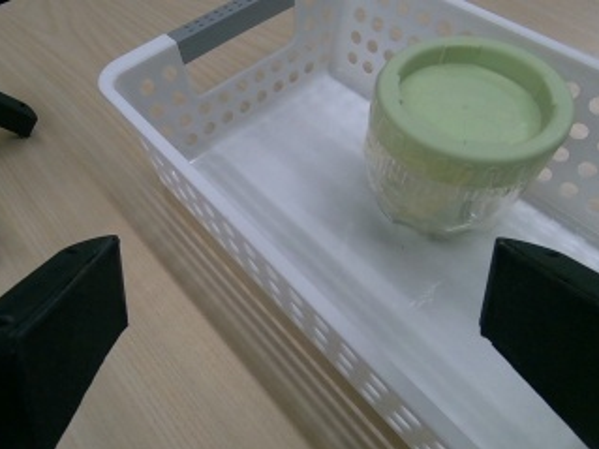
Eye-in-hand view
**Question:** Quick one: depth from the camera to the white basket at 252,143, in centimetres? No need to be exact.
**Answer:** The camera is 26 centimetres from the white basket at 252,143.

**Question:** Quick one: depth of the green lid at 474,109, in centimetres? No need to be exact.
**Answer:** The camera is 18 centimetres from the green lid at 474,109.

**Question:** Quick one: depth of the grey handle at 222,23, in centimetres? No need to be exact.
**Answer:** The camera is 21 centimetres from the grey handle at 222,23.

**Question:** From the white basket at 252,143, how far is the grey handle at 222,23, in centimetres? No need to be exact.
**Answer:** Somewhere around 7 centimetres.

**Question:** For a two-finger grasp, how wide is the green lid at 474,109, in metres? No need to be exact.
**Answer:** Somewhere near 0.07 metres.

